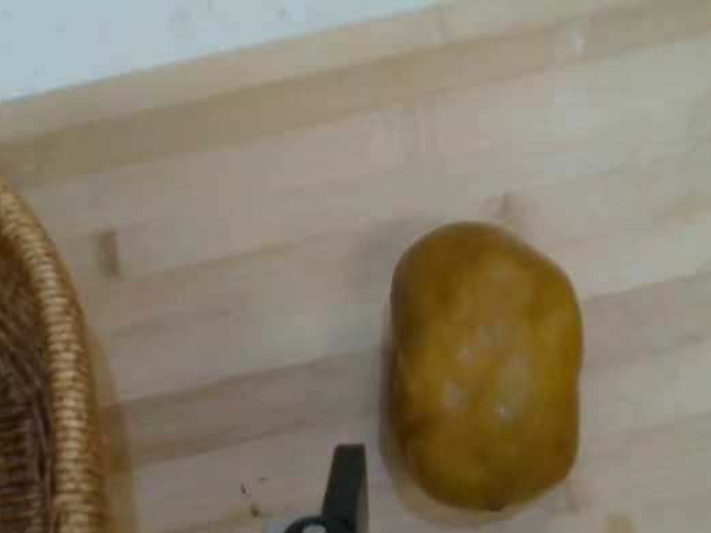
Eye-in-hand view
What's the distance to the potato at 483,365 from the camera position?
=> 23.4 cm
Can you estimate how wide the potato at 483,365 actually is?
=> 5.8 cm
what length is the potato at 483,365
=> 9.0 cm
